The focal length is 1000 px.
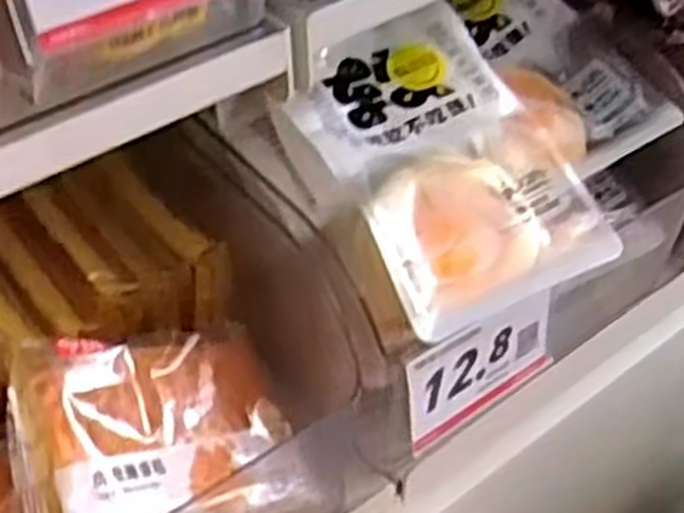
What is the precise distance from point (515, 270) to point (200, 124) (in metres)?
0.173

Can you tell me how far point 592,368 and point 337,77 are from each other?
1.142ft

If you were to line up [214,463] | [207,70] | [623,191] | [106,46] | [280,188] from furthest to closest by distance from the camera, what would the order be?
1. [623,191]
2. [280,188]
3. [214,463]
4. [207,70]
5. [106,46]

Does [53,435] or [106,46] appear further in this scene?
[53,435]

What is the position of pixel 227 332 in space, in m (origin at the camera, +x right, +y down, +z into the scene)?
(-0.060, 0.040, 0.529)

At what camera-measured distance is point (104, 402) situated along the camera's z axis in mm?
432

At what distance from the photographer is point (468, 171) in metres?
0.486

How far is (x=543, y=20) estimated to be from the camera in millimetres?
583

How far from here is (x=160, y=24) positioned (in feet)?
1.207

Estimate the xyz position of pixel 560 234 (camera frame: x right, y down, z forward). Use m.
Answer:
(0.107, -0.011, 0.489)

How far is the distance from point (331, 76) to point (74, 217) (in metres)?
0.162

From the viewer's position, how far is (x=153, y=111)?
1.260 ft

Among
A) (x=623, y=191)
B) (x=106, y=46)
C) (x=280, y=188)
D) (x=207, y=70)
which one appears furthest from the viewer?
(x=623, y=191)

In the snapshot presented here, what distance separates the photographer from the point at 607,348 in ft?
2.364

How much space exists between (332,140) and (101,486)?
0.187 meters

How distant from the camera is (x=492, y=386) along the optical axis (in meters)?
0.515

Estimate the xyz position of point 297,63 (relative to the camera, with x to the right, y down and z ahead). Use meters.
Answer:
(-0.018, -0.079, 0.415)

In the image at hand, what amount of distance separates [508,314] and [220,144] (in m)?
0.168

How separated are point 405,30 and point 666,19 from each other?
161 millimetres

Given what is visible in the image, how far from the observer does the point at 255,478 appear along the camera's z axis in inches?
18.05

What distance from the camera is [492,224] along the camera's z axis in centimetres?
47.8

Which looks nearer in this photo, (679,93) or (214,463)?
(214,463)
